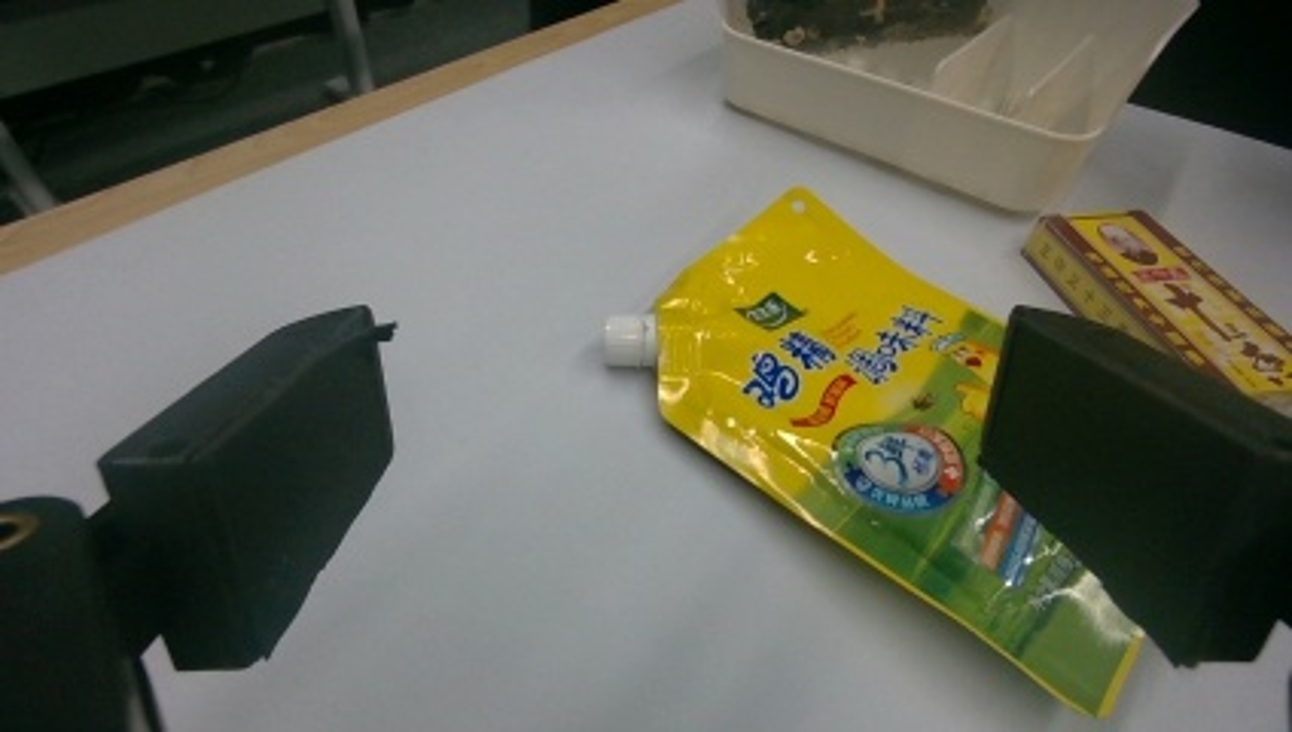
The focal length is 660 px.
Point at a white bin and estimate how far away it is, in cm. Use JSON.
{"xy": [979, 111], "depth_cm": 33.4}
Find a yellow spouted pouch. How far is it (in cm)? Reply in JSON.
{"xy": [827, 364], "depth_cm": 25.5}
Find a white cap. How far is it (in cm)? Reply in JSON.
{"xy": [629, 343], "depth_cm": 25.6}
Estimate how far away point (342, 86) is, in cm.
182.3
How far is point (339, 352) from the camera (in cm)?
7.8
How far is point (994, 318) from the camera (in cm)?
29.5
